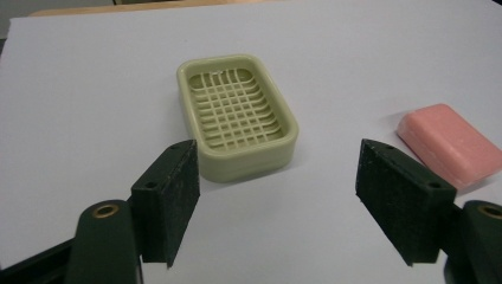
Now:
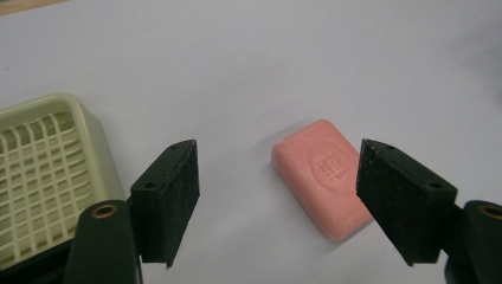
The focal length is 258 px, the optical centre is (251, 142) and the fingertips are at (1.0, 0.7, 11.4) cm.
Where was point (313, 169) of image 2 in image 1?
[442, 132]
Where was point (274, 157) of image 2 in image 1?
[404, 124]
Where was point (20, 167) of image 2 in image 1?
[218, 98]
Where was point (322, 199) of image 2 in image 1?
[452, 153]
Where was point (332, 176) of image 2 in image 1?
[457, 139]
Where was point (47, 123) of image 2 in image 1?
[230, 74]
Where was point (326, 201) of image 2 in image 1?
[455, 154]
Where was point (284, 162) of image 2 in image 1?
[416, 126]
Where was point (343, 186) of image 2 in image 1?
[468, 146]
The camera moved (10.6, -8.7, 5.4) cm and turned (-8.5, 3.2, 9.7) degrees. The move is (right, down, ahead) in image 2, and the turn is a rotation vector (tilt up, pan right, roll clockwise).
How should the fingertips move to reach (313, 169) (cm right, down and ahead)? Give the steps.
In image 1: (442, 132)
Lens distortion: small
Corrected for the turn = (442, 132) rotated by (8.5, -3.2, -9.7) degrees = (418, 64)
Parallax in x = 418 − 313 = 105 px
Pixels from centre = 418 − 251 = 167 px
Depth = (focal length × move right − pixels from centre × move ahead) / parallax = (258 × 10.6 − 167 × 5.4) / 105 = (2734.8 − 901.8) / 105 = 1833 / 105 = 17.5 cm
Right of the camera = (x − centre x) × depth / focal length = (313 − 251) × 17.5 / 258 = 4.2 cm
Down from the camera = (y − centre y) × depth / focal length = (169 − 142) × 17.5 / 258 = 1.8 cm
Offset = (right, down, depth) − fingertips = (4.2, 1.8, 17.5) − (1.0, 0.7, 11.4) = (3.2, 1.1, 6.1) cm
If I closed now, would that point be between the fingertips? no
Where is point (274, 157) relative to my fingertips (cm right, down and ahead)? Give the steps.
In image 1: (404, 124)
Lens distortion: small
Corrected for the turn = (404, 124) rotated by (8.5, -3.2, -9.7) degrees = (381, 62)
Parallax in x = 381 − 274 = 107 px
Pixels from centre = 381 − 251 = 130 px
Depth = (focal length × move right − pixels from centre × move ahead) / parallax = (258 × 10.6 − 130 × 5.4) / 107 = (2734.8 − 702) / 107 = 2032.8 / 107 = 19.0 cm
Right of the camera = (x − centre x) × depth / focal length = (274 − 251) × 19.0 / 258 = 1.7 cm
Down from the camera = (y − centre y) × depth / focal length = (157 − 142) × 19.0 / 258 = 1.1 cm
Offset = (right, down, depth) − fingertips = (1.7, 1.1, 19.0) − (1.0, 0.7, 11.4) = (0.7, 0.4, 7.6) cm
If I closed now, would that point be between the fingertips? no
